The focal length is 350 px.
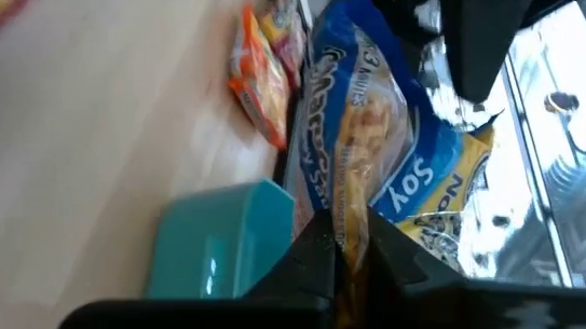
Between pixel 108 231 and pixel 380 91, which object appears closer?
pixel 380 91

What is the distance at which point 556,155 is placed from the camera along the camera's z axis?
3308 millimetres

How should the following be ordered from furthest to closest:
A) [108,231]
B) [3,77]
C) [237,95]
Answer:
[237,95], [108,231], [3,77]

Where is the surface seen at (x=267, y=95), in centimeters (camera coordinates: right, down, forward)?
(-2.9, -7.8, 39.8)

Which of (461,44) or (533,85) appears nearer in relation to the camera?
(461,44)

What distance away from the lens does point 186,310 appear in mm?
35

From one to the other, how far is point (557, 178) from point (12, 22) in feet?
13.547

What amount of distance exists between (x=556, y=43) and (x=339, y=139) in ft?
13.781

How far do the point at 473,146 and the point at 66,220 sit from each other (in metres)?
0.209

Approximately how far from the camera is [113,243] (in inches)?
8.90

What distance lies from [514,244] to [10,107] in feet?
13.381

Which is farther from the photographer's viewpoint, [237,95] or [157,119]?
[237,95]

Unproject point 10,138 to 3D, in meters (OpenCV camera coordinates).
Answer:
(-0.135, -0.012, 0.169)

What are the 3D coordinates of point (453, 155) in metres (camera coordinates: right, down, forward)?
(0.061, -0.003, 0.131)

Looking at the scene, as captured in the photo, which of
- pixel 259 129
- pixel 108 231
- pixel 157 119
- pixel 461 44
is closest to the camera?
pixel 461 44

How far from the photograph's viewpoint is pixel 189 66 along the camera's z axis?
31.4 centimetres

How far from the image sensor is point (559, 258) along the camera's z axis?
10.603ft

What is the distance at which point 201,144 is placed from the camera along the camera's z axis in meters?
0.329

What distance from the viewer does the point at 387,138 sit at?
0.352 feet

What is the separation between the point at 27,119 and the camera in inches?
6.96

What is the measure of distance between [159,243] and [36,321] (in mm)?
93

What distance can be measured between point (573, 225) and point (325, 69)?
4103 mm

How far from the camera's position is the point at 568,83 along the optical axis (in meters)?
3.249
